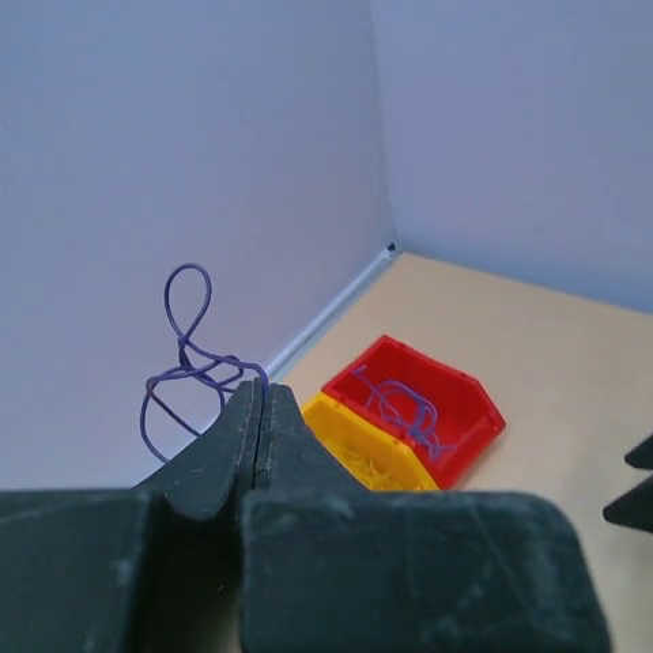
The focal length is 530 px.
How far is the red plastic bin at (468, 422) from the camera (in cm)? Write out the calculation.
Actual span ≈ 18.6 cm
Opposite edges: (362, 354), (481, 452)
Span in pixels = √((481 − 362)² + (452 − 354)²) = 154 px
Depth = focal length × actual span / span in pixels = 530 × 18.6 / 154 = 64.0 cm
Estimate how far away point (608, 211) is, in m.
0.679
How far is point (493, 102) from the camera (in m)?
0.691
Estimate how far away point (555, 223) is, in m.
0.737
